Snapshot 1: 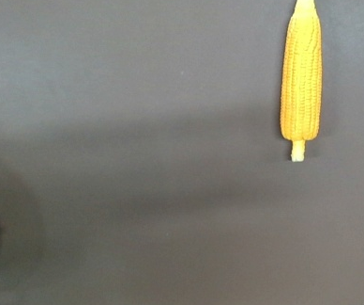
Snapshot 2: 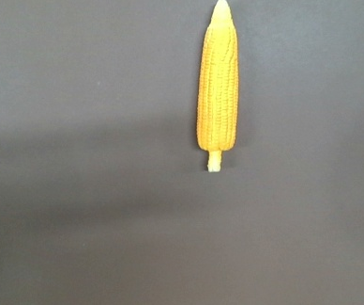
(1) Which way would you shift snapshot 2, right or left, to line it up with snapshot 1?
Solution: right
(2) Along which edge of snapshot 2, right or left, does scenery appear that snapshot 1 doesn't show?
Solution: right
